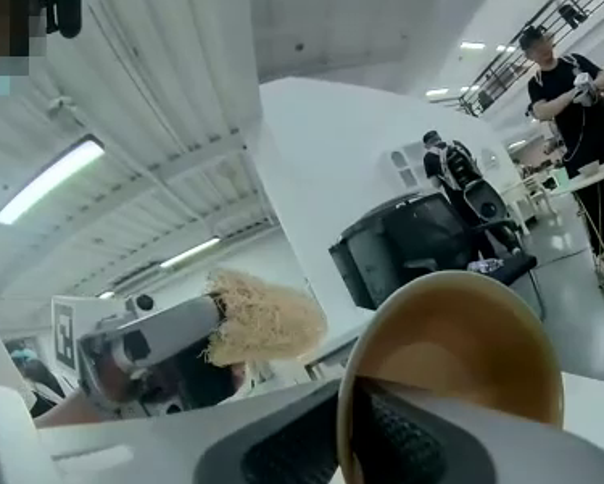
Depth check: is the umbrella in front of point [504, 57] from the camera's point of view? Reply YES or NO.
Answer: umbrella not found
Pick the nearer of point [287, 65] and point [150, 207].
Answer: point [150, 207]
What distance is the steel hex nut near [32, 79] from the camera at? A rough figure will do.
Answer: steel hex nut not found
The bowl near [459, 344] vs point [490, 83]: is the first one nearer the camera? Reply YES or NO.
Answer: YES
Find the scrubber and give the pixel.
Answer: [266, 315]
